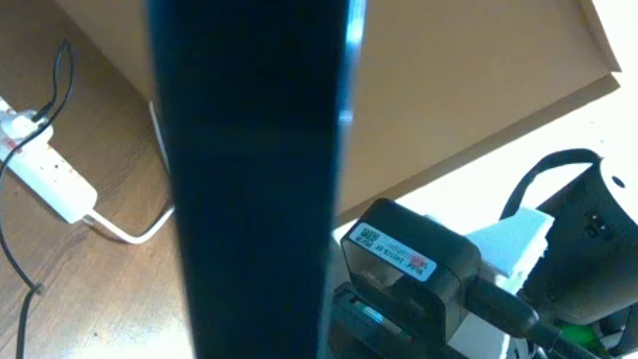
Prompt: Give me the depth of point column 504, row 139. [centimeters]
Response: about 94.1 centimeters

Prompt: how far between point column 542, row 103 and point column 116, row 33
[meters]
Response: about 0.854 meters

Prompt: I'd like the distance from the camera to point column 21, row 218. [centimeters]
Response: about 52.9 centimeters

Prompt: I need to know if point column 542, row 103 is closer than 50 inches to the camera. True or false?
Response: true

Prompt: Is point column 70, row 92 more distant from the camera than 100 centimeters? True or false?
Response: false

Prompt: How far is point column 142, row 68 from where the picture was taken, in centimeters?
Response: about 92.3 centimeters

